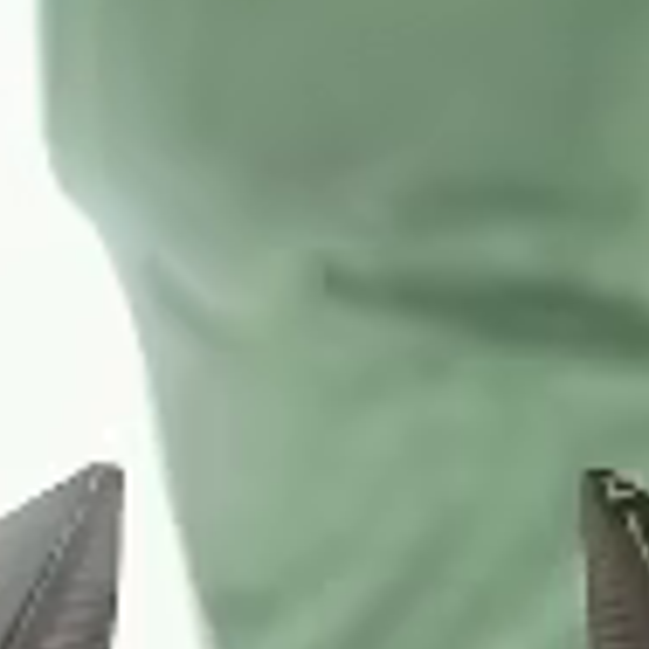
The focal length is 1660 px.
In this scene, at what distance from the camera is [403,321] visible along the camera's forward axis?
1.000 ft

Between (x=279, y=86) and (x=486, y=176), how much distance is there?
49mm

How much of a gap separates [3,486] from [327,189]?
75 mm

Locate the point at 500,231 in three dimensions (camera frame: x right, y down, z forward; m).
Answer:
(0.032, -0.017, 0.300)

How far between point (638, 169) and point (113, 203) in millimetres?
104

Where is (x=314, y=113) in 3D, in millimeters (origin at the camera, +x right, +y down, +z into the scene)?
(-2, -33, 263)

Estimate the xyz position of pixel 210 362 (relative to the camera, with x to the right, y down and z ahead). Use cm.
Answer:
(-2.0, 0.7, 28.7)

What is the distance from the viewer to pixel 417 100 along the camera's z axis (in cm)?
27.1

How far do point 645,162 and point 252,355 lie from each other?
82 millimetres

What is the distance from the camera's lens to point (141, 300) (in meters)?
0.27

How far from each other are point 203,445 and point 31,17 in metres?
0.10

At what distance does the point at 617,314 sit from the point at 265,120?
10.2 cm

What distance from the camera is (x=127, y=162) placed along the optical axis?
253mm

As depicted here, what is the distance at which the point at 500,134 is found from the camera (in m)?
0.28

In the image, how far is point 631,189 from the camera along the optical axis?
30.8cm

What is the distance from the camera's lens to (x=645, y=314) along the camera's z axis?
33.3 centimetres

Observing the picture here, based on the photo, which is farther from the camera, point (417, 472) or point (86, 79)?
point (417, 472)

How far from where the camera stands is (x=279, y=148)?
264mm

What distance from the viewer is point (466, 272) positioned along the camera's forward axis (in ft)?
1.00
